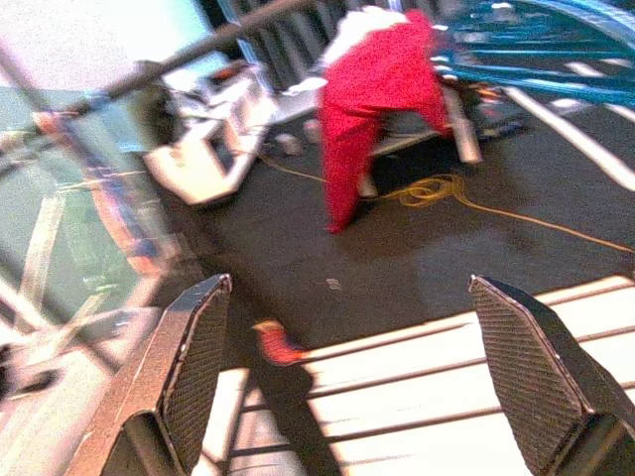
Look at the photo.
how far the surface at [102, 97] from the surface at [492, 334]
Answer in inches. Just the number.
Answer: 16.6
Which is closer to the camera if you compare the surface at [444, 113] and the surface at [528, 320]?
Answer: surface at [528, 320]
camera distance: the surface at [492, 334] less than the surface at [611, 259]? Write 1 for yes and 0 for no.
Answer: 1
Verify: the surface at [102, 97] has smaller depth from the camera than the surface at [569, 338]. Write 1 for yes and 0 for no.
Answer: 0
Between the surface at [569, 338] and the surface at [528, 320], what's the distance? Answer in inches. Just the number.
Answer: 0.3
